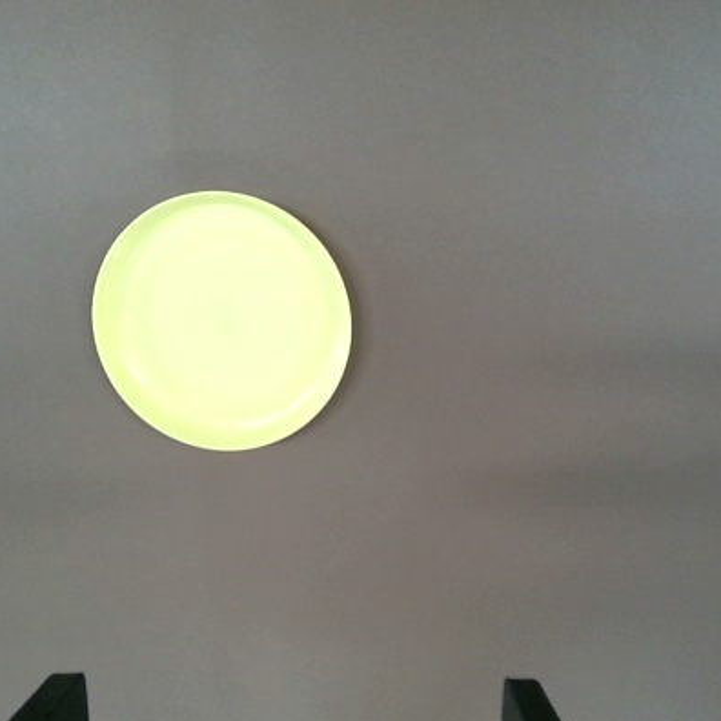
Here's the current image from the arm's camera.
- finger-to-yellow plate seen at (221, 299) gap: 39.0 cm.
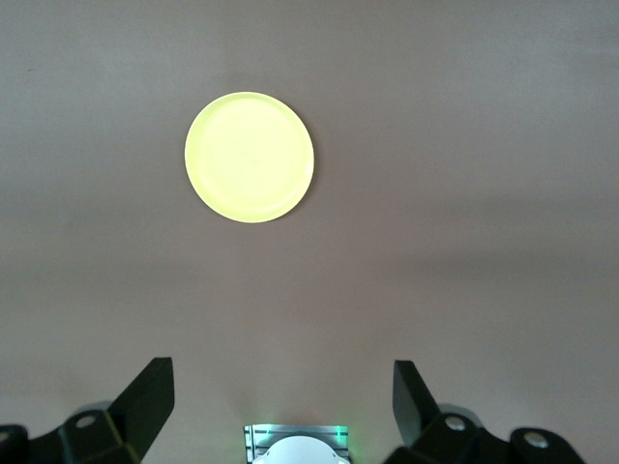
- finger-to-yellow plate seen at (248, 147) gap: 42.9 cm.
